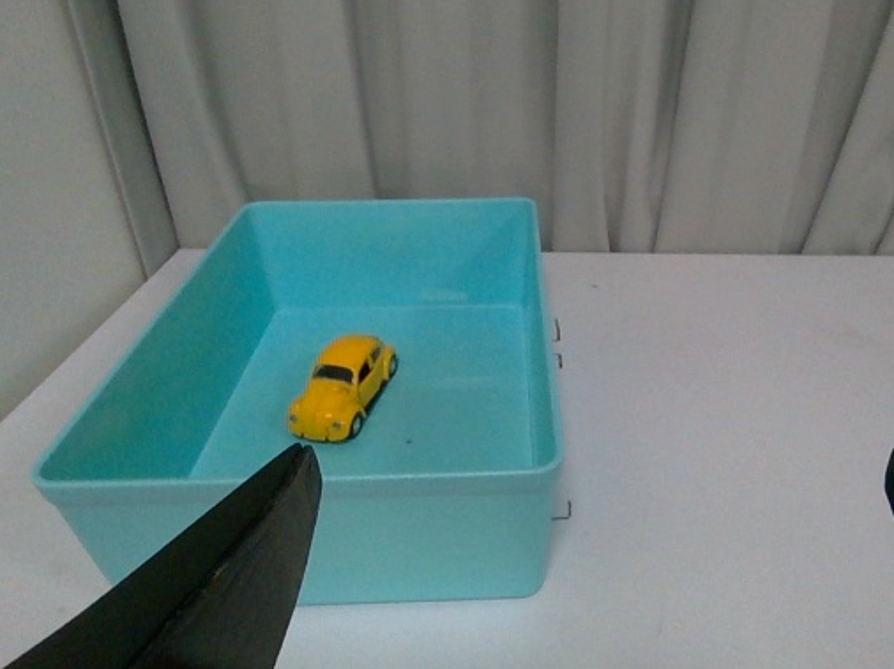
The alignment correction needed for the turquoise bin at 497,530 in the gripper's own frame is 24 mm left and 191 mm down.
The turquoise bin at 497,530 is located 248 mm from the end effector's fingertips.
